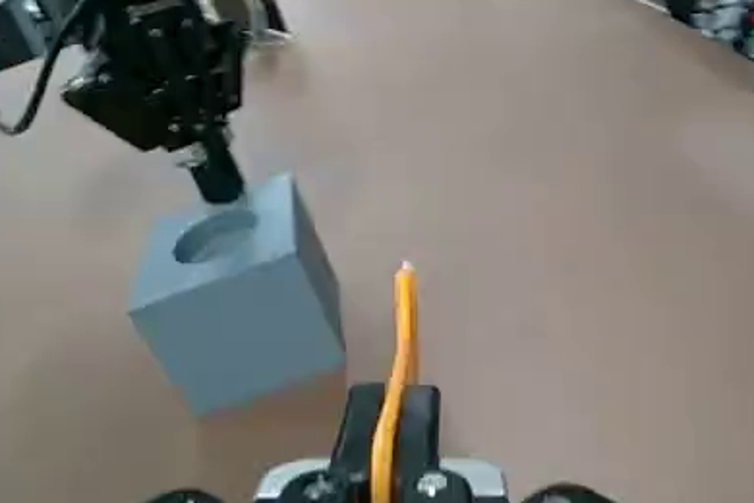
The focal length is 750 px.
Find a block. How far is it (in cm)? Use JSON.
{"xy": [234, 308], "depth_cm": 37.9}
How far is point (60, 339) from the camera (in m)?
0.523
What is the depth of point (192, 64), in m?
0.417
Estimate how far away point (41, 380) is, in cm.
48.5
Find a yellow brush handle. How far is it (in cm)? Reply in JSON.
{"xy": [389, 451], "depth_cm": 12.2}
